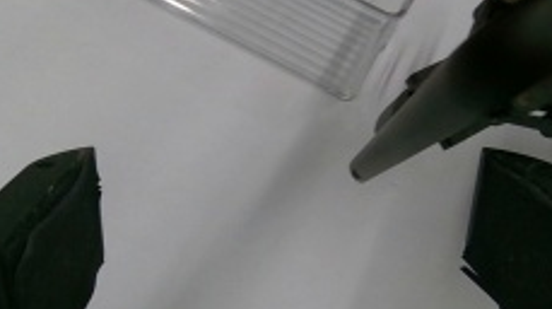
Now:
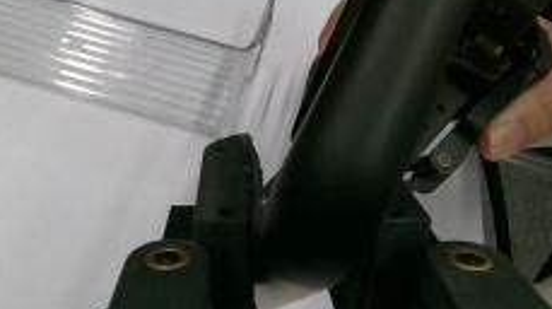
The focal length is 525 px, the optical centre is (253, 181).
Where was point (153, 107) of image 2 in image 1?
[282, 56]
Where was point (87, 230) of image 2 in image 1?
[208, 158]
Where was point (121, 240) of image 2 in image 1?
[237, 173]
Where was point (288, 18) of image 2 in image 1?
out of view
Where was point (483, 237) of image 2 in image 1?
out of view
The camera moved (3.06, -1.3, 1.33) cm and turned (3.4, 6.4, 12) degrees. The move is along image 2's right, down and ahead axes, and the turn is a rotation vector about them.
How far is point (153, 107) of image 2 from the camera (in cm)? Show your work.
Match in image 1: (282, 56)
Lens distortion: small
Corrected for the turn = (282, 56) rotated by (-3.4, -6.4, -12) degrees = (201, 91)
Parallax in x = 201 - 153 = 48 px
Pixels from centre = 201 - 253 = -52 px
Depth = (focal length · move right - pixels from centre · move ahead) / parallax = (525 · 3.06 - (-52) · 1.33) / 48 = (1606.5 - (-69.16)) / 48 = 1675.66 / 48 = 34.9 cm
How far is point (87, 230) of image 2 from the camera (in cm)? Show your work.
Match in image 1: (208, 158)
Lens distortion: small
Corrected for the turn = (208, 158) rotated by (-3.4, -6.4, -12) degrees = (148, 205)
Parallax in x = 148 - 87 = 61 px
Pixels from centre = 148 - 253 = -105 px
Depth = (focal length · move right - pixels from centre · move ahead) / parallax = (525 · 3.06 - (-105) · 1.33) / 61 = (1606.5 - (-139.65)) / 61 = 1746.15 / 61 = 28.6 cm
